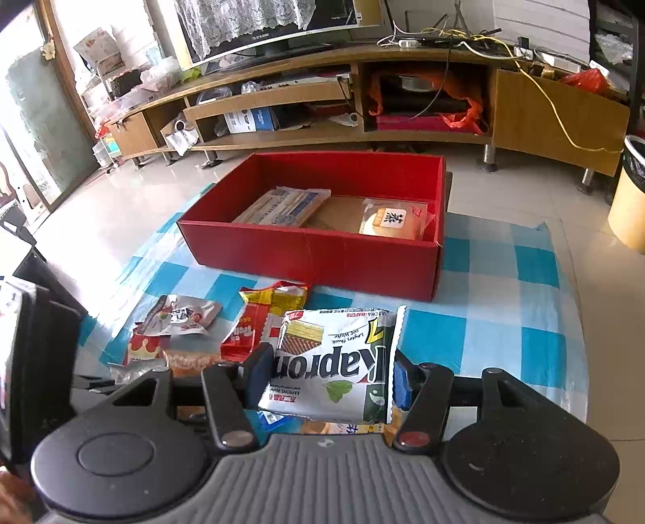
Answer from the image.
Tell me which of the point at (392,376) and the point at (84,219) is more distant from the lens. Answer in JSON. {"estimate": "point at (84,219)"}
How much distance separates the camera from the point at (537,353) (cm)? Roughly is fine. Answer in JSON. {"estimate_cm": 21}
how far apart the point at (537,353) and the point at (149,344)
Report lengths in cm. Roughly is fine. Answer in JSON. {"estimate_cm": 38}
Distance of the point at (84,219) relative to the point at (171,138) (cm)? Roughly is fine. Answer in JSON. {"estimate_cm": 80}
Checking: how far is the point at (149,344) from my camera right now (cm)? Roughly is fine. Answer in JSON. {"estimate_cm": 28}
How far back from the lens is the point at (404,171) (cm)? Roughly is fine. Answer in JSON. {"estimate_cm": 36}
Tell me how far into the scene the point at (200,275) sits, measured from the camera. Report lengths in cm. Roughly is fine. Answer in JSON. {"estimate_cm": 35}
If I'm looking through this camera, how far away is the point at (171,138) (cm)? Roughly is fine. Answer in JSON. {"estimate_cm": 114}
